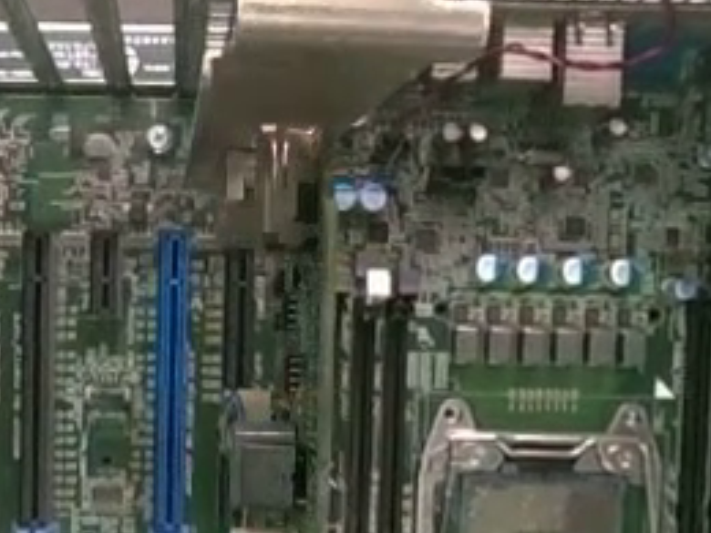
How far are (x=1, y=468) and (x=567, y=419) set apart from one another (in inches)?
6.95

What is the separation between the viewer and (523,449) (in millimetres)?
341

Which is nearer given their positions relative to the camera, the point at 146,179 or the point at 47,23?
the point at 47,23

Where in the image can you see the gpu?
(247, 523)

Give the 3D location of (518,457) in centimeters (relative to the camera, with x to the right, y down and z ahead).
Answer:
(5.0, 6.0, 34.1)

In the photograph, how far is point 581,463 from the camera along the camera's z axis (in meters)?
0.344

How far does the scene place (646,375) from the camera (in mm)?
351

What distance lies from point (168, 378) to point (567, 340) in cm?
12.3

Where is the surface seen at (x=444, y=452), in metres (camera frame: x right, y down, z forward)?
(0.027, 0.058, 0.338)

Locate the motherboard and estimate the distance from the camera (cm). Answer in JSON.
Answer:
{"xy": [94, 414], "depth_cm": 32.2}

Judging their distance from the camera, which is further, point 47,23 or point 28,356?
point 28,356

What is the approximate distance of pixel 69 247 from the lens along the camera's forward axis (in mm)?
325

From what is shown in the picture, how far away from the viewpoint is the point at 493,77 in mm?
324

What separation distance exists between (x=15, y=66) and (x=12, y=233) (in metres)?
0.051

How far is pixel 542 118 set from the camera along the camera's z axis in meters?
0.351

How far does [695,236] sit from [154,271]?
0.552 feet

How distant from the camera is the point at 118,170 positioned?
0.330 meters

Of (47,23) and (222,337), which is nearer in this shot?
(47,23)

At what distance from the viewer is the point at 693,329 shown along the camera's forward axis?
35.0 cm
